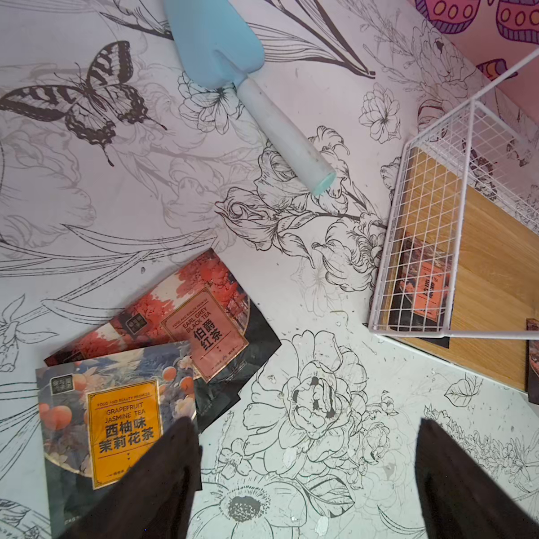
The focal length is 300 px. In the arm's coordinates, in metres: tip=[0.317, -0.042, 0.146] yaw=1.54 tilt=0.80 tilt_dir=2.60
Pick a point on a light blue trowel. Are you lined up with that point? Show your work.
Light blue trowel: at (219, 47)
Where the gripper would land, going straight down: (223, 379)
Offset right in the image ~ -0.018 m
Offset up in the image ~ 0.245 m
Image right, in the arm's axes = (cos(yaw), sin(yaw)) = (cos(1.54), sin(1.54)) = (0.031, 1.000)
Image up, in the arm's axes = (-sin(yaw), cos(yaw)) = (-1.000, 0.031)
Move = offset right * image right + offset up * image up = -0.018 * (0.031, 1.000) + 0.245 * (-1.000, 0.031) = (-0.246, -0.010) m
New position = tip + move = (0.317, -0.042) + (-0.246, -0.010) = (0.071, -0.052) m
Distance to move = sqrt((-0.246)**2 + (-0.010)**2) = 0.246 m
Lined up (within 0.02 m)? 0.246 >= 0.02, so no
